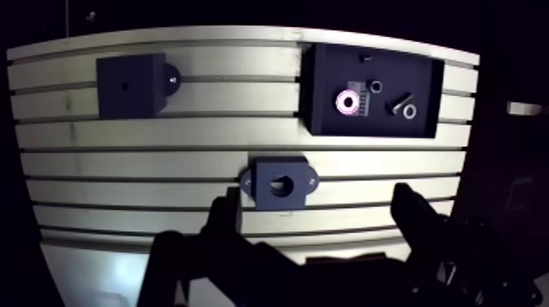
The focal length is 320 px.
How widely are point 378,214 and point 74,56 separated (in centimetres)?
55.5

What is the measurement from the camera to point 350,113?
0.435 m

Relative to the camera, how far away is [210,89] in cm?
42.2

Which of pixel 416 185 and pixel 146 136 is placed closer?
pixel 146 136

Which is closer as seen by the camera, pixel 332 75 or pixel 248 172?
pixel 332 75

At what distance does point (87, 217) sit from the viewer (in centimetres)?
47.1

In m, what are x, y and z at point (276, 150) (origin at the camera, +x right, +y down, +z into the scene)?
(0.020, -0.009, 0.463)

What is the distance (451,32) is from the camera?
1.319 meters

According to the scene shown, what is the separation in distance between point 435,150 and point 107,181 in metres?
0.551

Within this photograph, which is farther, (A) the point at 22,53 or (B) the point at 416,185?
(B) the point at 416,185

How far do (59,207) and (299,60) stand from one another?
467 millimetres

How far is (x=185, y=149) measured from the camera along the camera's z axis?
45.5cm

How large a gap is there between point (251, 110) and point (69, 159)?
0.302 meters

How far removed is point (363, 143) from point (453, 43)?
1345 millimetres

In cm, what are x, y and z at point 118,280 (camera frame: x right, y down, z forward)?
(-26.5, 22.8, 50.2)

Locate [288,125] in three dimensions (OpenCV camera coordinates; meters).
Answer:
(0.037, -0.045, 0.450)

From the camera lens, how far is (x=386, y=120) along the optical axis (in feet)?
1.481

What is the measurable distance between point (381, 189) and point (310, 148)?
148mm

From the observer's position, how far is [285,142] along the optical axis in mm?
457

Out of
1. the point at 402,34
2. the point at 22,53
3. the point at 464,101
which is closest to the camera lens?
the point at 22,53

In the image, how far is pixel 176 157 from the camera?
0.451 metres

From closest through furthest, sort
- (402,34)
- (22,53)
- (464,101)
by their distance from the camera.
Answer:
1. (22,53)
2. (464,101)
3. (402,34)

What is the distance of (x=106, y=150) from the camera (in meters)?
0.443
